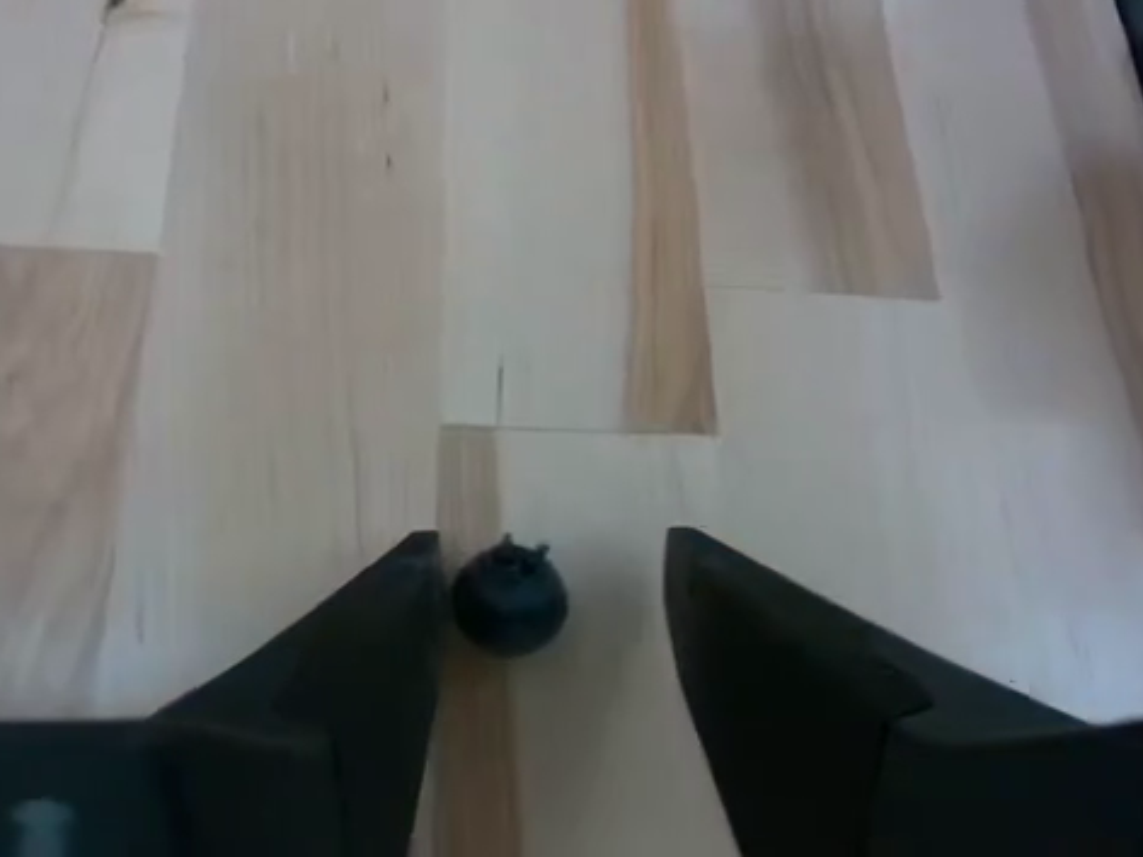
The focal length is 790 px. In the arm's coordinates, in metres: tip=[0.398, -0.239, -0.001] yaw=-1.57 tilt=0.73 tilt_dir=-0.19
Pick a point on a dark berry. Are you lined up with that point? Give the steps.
Dark berry: pixel (509, 599)
Spot straight below the gripper: (547, 566)
Error right in the picture ≈ -0.007 m
Error up in the picture ≈ -0.005 m
Picture right, in the arm's axes = (cos(yaw), sin(yaw)) = (cos(-1.57), sin(-1.57)) = (0.001, -1.000)
Picture up, in the arm's axes = (-sin(yaw), cos(yaw)) = (1.000, 0.001)
Move = error right × picture right + error up × picture up = -0.007 × (0.001, -1.000) + (-0.005) × (1.000, 0.001) = (-0.005, 0.007) m
New position = tip + move = (0.398, -0.239) + (-0.005, 0.007) = (0.393, -0.232) m
Length of the move = √((-0.005)² + 0.007²) = 0.009 m
Lined up (within 0.02 m)? 0.009 < 0.02, so yes
